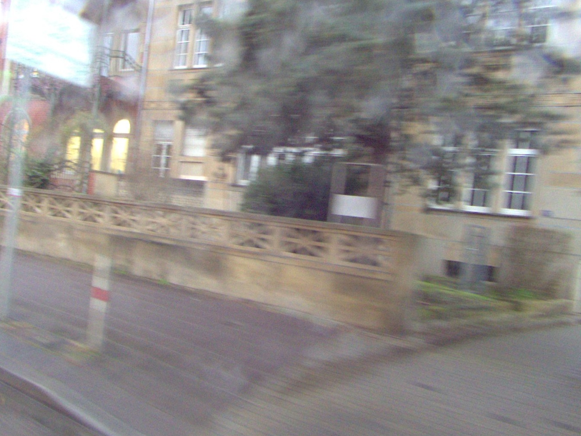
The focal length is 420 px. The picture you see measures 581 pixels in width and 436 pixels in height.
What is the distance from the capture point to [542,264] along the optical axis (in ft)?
33.2

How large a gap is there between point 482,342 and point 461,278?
4.66 metres

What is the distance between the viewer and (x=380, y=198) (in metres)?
7.10

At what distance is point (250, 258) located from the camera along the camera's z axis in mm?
6894

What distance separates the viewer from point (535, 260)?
10175 mm

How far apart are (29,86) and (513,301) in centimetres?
910

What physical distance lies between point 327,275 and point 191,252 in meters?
2.46

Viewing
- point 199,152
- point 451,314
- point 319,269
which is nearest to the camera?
point 319,269

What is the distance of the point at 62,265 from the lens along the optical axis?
8.01 meters

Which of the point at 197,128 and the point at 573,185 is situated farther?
the point at 573,185

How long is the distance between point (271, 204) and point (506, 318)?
5.11 meters

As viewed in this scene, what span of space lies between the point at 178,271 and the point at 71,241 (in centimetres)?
278

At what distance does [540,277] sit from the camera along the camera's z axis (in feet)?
32.7

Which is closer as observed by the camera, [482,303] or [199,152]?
[482,303]

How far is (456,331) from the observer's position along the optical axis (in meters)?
6.84

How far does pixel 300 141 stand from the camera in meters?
7.71

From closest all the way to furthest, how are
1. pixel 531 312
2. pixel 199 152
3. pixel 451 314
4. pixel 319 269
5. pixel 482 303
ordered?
1. pixel 319 269
2. pixel 451 314
3. pixel 482 303
4. pixel 531 312
5. pixel 199 152

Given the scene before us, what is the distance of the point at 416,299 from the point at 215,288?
3.19 metres

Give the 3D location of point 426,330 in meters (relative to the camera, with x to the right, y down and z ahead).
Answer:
(2.00, 1.62, 6.48)

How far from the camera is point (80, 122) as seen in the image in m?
12.9

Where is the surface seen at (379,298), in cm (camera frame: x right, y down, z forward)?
(125, 110, 613)

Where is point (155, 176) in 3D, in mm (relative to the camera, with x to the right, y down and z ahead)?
(-3176, -937, 9732)

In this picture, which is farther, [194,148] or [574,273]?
[194,148]
